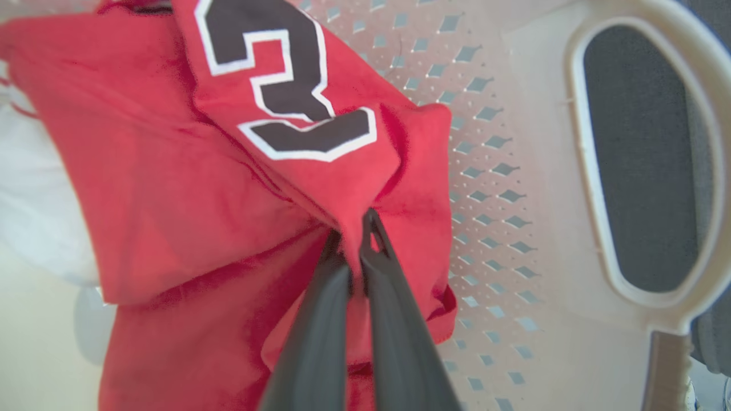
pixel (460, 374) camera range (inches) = 5.1
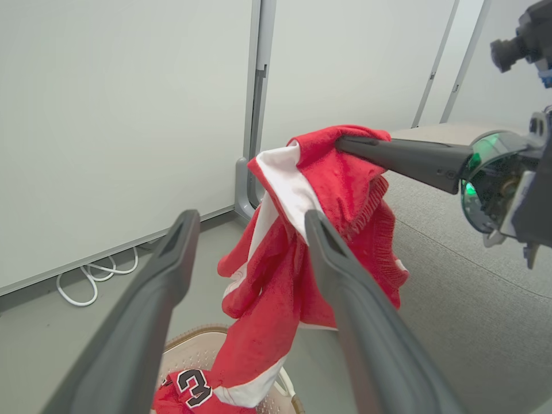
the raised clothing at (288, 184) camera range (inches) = 7.2
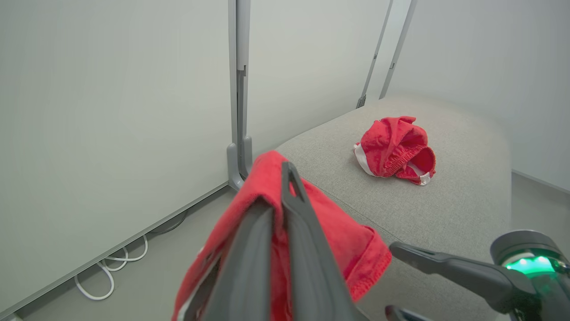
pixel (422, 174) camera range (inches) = 18.6
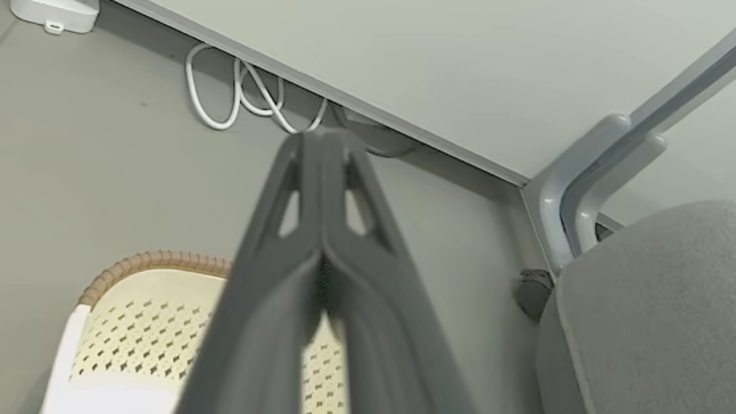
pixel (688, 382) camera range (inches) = 23.4
